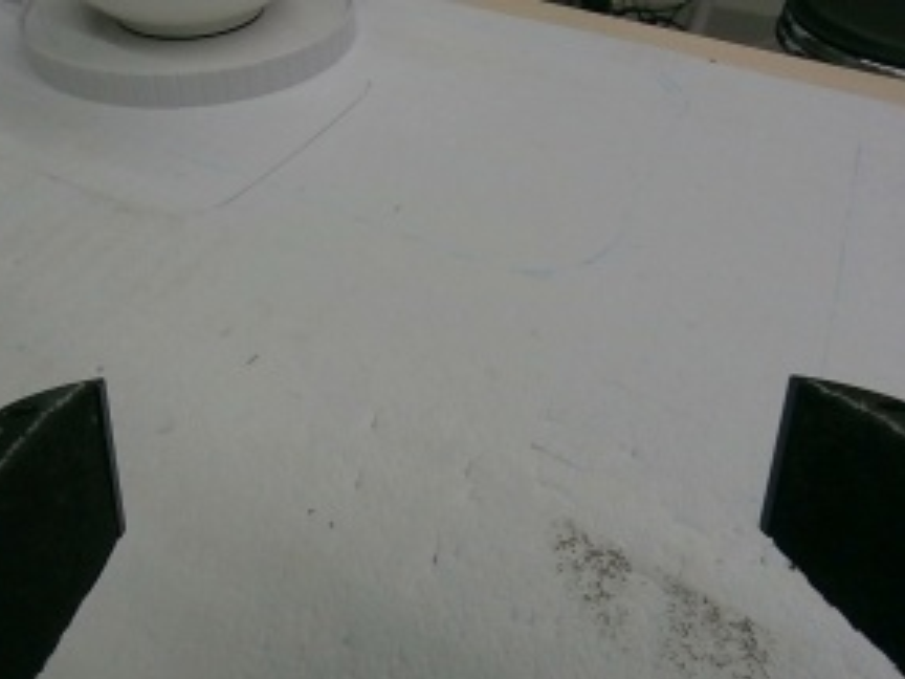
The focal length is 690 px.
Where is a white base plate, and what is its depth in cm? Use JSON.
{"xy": [114, 67], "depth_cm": 30.1}
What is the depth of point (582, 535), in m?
0.165
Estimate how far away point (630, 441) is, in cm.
18.3
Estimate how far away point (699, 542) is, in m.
0.163
